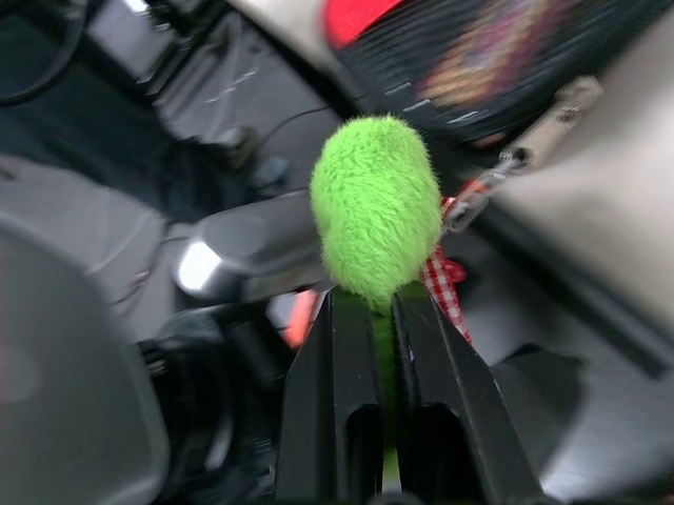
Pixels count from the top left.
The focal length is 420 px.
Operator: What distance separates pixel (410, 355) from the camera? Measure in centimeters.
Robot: Approximately 6.8 centimeters.
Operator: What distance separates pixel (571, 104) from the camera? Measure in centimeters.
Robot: Approximately 14.5 centimeters.
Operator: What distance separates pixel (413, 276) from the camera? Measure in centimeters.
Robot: Approximately 8.3 centimeters.
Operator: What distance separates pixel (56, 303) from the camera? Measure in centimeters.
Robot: Approximately 9.1 centimeters.
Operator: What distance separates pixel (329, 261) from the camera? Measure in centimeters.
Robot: Approximately 8.9 centimeters.
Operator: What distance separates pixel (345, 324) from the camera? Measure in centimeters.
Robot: Approximately 7.2 centimeters.
